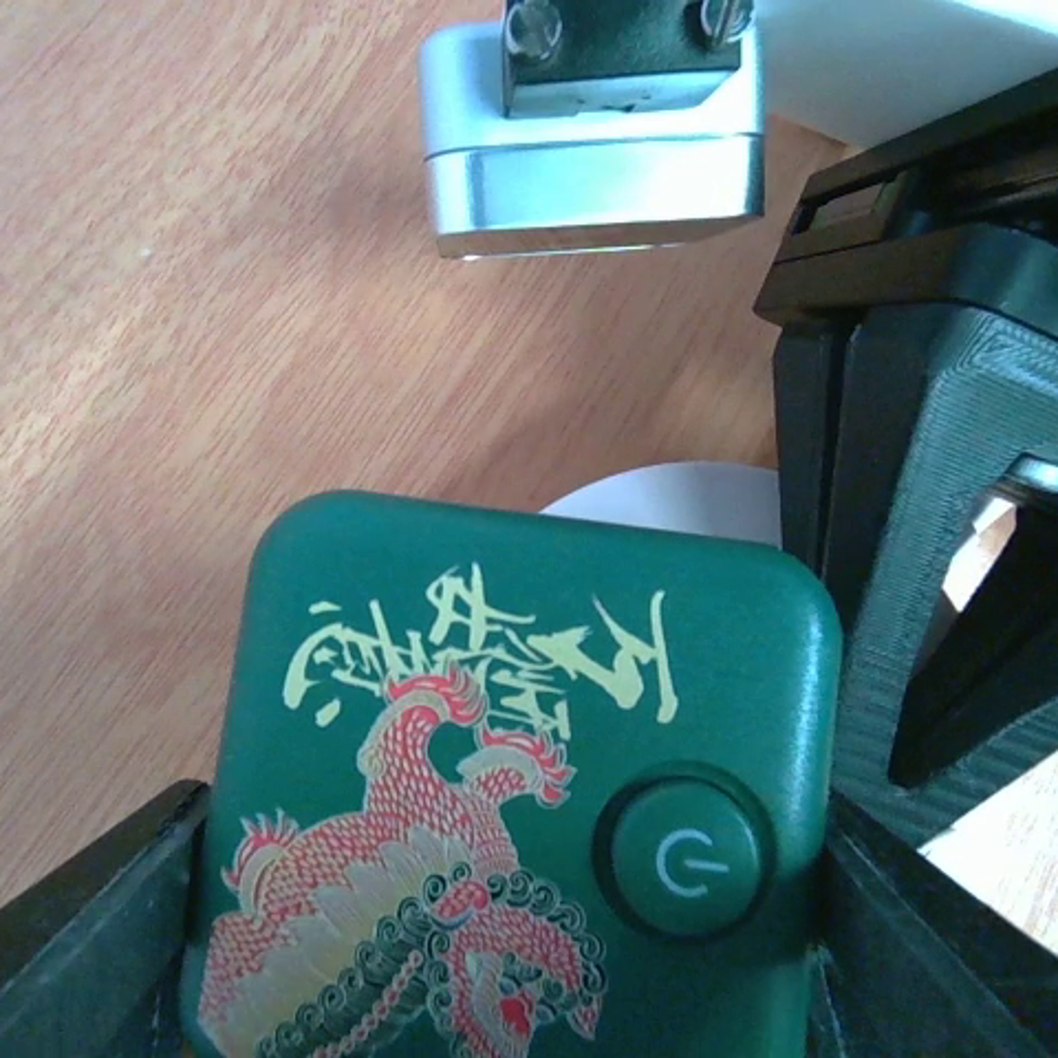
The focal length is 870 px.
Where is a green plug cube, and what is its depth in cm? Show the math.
Location: (459, 664)
Opposite edges: (217, 768), (823, 826)
Span in the image = sqrt((823 - 217)^2 + (826 - 768)^2) = 609 px
Real span ≈ 5.7 cm
Distance = focal length * real span / span in the image = 870 * 5.7 / 609 = 8.1 cm
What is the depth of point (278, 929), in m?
0.079
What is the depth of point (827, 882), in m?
0.080
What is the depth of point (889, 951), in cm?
7.0
